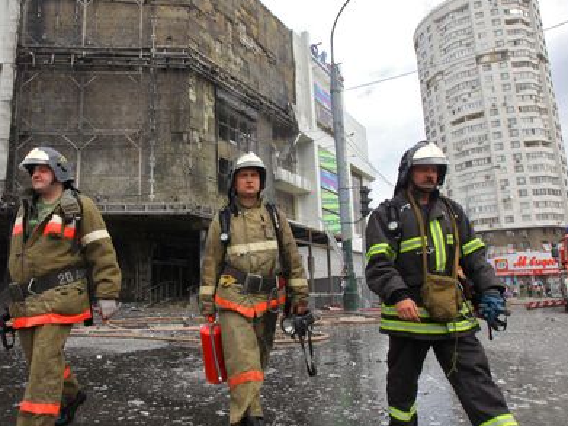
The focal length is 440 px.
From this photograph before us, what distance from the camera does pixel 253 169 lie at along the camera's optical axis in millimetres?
3100

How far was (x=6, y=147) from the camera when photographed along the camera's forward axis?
19239mm

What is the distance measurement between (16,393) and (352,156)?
42.0 meters

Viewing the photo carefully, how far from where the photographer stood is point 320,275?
34.6m

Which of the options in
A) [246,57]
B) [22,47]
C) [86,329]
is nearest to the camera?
[86,329]

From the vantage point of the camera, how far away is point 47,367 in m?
2.39

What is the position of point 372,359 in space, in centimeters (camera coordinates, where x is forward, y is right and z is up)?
(592, 113, -192)

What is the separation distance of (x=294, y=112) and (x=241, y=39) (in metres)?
6.42

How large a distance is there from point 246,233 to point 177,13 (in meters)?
22.5

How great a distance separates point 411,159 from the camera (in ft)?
9.41

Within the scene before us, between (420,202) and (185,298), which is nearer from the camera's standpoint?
(420,202)

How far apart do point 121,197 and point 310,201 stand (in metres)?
17.0

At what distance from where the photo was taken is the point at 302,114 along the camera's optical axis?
33240mm

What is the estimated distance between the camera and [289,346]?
708 cm

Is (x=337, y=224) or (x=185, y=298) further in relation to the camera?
(x=337, y=224)

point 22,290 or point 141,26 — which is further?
point 141,26

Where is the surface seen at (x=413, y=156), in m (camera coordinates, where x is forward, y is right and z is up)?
(2.88, 0.78, 0.34)

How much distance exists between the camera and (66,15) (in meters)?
21.2

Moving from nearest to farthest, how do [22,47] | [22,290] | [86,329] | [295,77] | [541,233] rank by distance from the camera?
[22,290]
[86,329]
[22,47]
[295,77]
[541,233]

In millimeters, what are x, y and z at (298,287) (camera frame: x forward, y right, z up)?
(3167, 93, -527)

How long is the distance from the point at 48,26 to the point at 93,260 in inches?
901

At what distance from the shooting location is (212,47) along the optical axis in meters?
24.0

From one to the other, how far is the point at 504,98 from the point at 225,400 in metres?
82.5
